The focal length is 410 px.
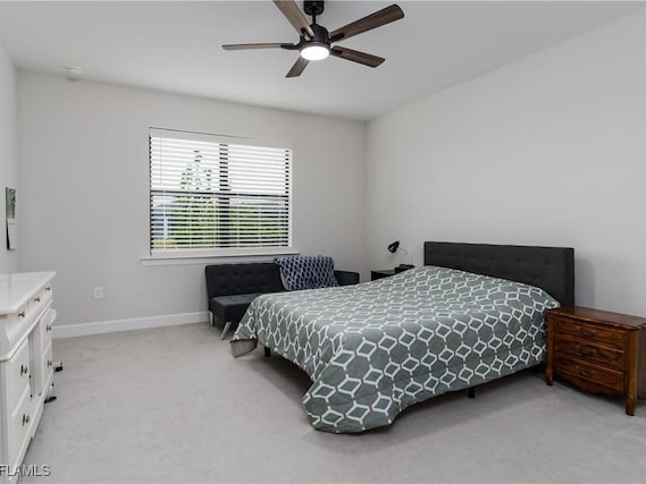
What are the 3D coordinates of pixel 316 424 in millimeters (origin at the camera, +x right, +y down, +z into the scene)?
(-37, 1021, 2303)

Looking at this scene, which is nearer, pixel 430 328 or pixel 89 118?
pixel 430 328

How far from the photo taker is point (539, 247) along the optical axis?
3.34m

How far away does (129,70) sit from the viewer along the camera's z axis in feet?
13.0

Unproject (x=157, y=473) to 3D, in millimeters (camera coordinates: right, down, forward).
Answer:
(-771, 1079, 1942)

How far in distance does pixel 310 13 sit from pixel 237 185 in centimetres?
269

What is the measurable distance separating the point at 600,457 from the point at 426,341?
3.31 ft

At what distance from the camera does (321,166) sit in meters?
5.62

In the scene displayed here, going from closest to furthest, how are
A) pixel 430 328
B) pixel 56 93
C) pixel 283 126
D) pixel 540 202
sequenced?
pixel 430 328
pixel 540 202
pixel 56 93
pixel 283 126

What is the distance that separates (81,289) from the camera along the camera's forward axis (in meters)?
4.34

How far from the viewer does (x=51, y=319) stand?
2831mm

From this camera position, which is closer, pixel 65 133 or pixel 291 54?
pixel 291 54

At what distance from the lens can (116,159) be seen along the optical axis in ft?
14.6

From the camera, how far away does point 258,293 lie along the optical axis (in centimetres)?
488

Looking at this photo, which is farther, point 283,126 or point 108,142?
point 283,126

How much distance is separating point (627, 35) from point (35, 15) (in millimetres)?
4229

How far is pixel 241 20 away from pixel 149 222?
2.52 meters

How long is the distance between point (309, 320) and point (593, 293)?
2249mm

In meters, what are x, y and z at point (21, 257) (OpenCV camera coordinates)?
(-2.92, 0.15, 4.07)

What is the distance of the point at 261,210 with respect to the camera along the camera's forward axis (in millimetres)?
5299

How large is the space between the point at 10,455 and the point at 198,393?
1228 mm

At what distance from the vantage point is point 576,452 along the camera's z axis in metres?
2.06

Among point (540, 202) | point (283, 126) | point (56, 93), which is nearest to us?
point (540, 202)
